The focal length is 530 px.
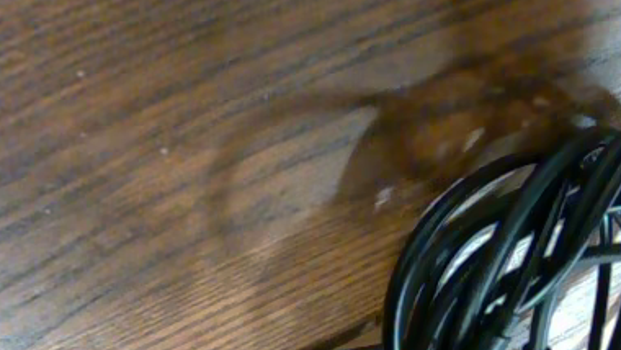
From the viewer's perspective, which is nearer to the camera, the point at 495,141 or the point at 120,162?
the point at 120,162

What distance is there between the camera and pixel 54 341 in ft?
0.342

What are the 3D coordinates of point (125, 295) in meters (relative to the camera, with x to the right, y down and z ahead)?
(-0.036, 0.024, 0.106)

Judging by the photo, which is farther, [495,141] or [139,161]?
[495,141]

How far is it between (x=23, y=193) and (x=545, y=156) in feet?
0.352

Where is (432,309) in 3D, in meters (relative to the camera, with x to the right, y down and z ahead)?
(0.027, 0.030, 0.114)

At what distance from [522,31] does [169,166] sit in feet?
0.262

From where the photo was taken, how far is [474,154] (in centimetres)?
12.2

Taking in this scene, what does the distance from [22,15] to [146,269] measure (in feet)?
0.159

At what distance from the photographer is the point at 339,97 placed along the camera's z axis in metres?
0.107

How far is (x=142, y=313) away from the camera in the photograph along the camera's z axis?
0.355 feet

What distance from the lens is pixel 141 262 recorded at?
0.343ft

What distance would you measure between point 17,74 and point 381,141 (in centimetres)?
6.7

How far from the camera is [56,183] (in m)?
0.095

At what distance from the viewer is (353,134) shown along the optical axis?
0.111 m

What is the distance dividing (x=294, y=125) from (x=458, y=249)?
0.152 feet

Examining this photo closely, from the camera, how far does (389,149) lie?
11.5cm

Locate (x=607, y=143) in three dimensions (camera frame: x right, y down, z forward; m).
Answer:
(0.068, -0.007, 0.117)

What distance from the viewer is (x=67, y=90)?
0.091 m

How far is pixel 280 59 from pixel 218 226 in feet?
0.114
